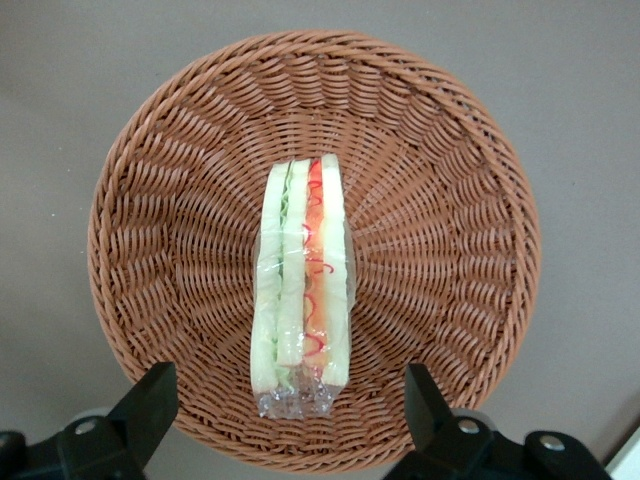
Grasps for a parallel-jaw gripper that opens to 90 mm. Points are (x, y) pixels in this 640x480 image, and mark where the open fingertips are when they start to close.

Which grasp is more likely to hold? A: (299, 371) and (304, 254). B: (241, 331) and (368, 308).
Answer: B

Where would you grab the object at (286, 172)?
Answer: [[241, 313], [363, 316]]

